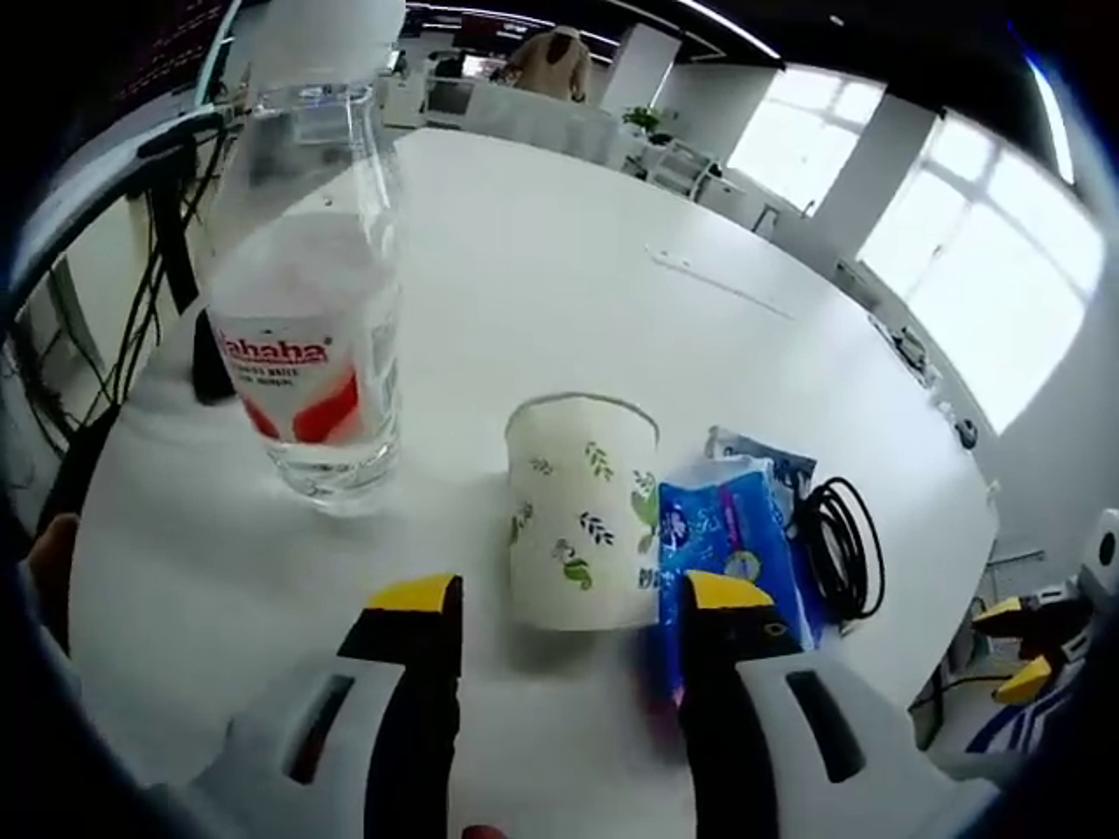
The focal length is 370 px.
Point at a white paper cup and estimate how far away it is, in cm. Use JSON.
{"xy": [584, 549], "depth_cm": 10.7}
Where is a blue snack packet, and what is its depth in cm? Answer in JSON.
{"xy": [721, 528], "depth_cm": 16.1}
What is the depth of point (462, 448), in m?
0.179
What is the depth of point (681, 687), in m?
0.114
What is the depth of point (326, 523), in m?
0.130
